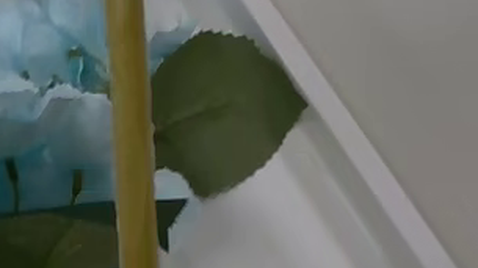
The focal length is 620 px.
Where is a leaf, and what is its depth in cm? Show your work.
Pixel: (212, 112)
Edges: (160, 67), (268, 156)
Size in the image = sqrt((268 - 160)^2 + (156 - 67)^2) = 140 px
True size ≈ 7.5 cm
Distance = focal length * true size / size in the image = 620 * 7.5 / 140 = 33.2 cm
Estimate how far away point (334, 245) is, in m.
0.321
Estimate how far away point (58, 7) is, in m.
0.302
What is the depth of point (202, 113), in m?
0.329
